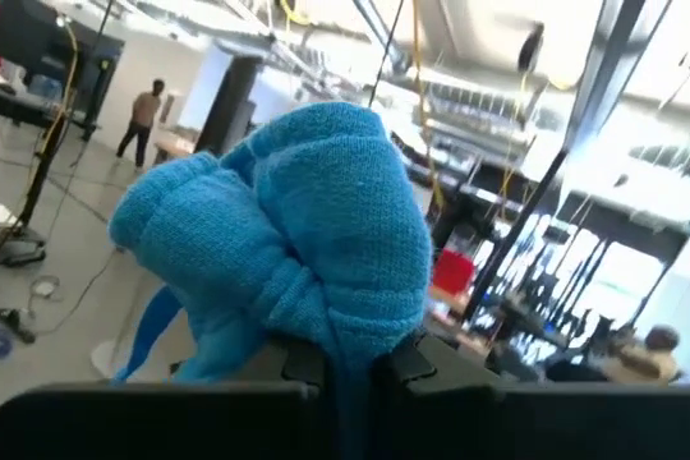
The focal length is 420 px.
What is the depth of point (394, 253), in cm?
7.6
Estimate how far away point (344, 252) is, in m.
0.08
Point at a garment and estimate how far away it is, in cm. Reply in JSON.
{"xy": [280, 235], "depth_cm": 8.6}
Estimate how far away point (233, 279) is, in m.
0.08
